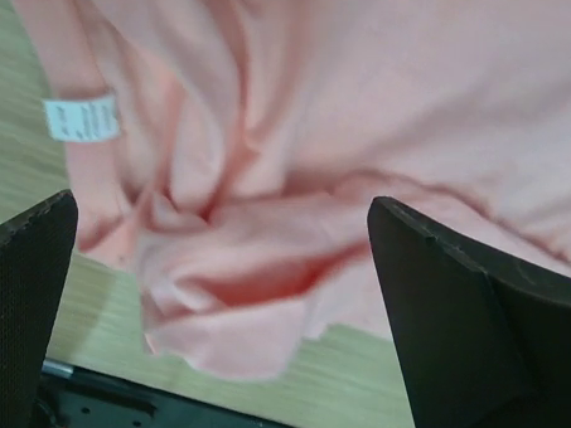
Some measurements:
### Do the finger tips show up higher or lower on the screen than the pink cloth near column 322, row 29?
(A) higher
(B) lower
B

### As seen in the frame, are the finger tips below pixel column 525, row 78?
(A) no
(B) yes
B

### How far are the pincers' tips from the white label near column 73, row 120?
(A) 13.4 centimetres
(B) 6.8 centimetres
A

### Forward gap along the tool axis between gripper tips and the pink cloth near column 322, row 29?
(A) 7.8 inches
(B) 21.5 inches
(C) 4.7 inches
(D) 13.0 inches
C

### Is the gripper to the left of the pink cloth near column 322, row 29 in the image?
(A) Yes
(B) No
A

